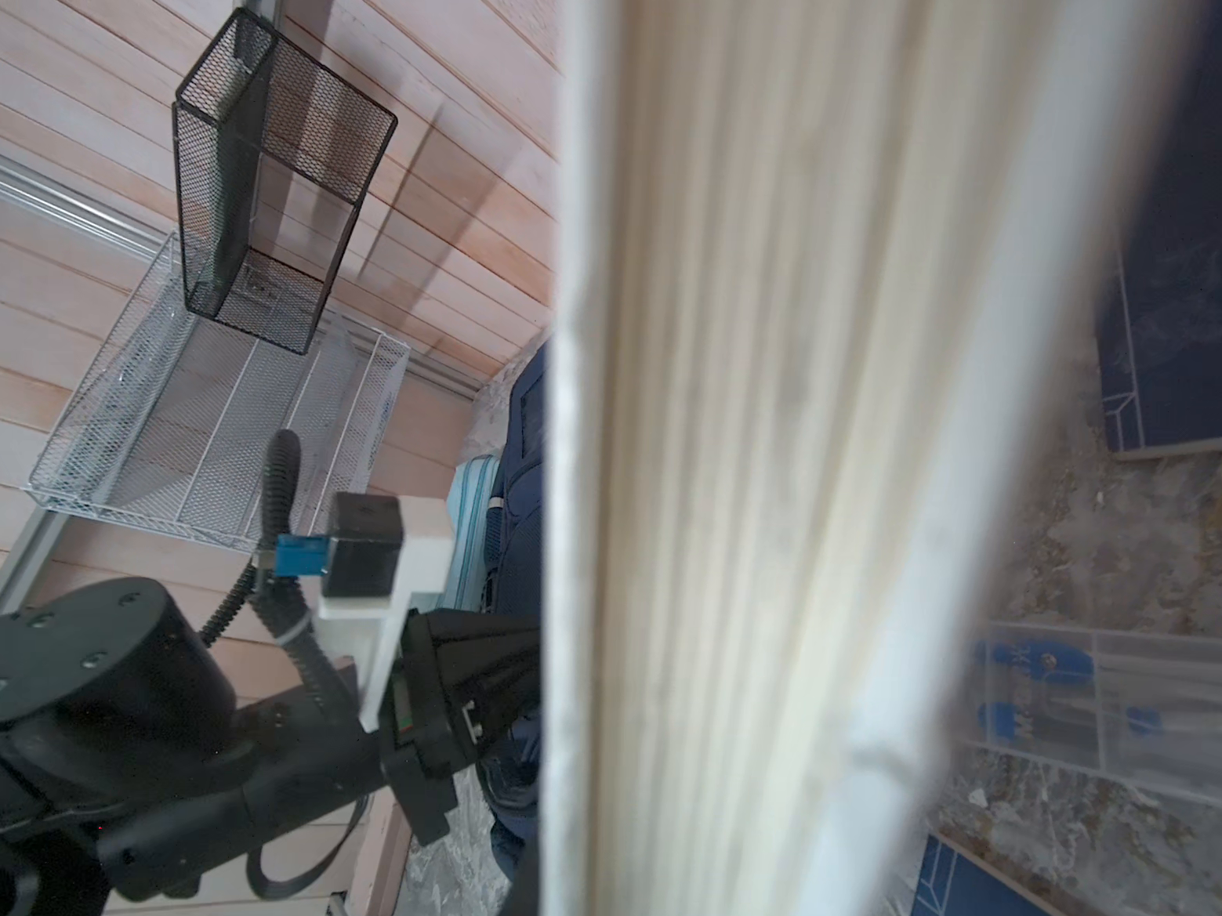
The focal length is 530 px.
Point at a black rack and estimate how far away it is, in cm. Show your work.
Location: (281, 135)
Opposite edges: (204, 316), (307, 54)
Apparent size = √((307 - 204)² + (316 - 54)²) = 282 px
Real size ≈ 31.5 cm
Distance from the camera = focal length · real size / apparent size = 530 · 31.5 / 282 = 59.2 cm
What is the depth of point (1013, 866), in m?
0.18
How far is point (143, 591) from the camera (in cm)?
20.4
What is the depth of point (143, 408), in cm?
63.6
